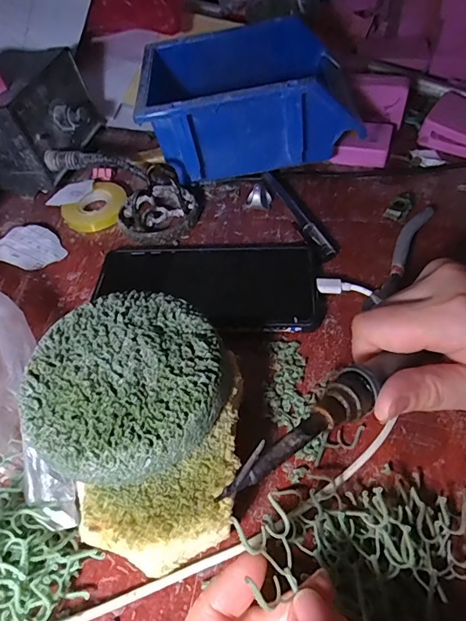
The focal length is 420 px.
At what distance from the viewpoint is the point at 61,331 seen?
232mm

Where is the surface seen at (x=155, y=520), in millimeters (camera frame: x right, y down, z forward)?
(-35, 94, 189)

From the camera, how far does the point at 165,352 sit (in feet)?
0.70

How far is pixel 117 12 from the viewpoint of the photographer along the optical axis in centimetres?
42.9

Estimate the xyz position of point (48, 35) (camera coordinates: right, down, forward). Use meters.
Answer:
(-0.197, -0.292, 0.448)

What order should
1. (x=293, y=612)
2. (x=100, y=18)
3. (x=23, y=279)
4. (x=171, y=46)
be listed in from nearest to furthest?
(x=293, y=612), (x=23, y=279), (x=171, y=46), (x=100, y=18)

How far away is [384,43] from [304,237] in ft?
1.04

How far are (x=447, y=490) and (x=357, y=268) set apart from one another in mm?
161

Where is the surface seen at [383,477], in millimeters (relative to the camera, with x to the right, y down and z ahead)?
(81, 90, 228)

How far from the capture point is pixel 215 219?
0.37 meters

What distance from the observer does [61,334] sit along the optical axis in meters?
0.23

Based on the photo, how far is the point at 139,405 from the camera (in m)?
0.20

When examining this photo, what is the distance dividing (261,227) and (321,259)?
0.06 metres

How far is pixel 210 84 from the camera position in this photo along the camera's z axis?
0.41 meters

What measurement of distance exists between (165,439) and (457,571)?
14.4cm

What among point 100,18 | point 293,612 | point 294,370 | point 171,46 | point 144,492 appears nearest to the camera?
point 293,612

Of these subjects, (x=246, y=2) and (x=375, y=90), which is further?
(x=246, y=2)

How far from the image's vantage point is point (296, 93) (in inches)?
12.09

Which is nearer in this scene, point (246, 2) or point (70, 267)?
point (70, 267)

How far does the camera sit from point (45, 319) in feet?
1.04

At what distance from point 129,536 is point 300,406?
4.62 inches

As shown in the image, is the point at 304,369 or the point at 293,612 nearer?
the point at 293,612

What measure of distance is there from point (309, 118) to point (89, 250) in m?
0.21
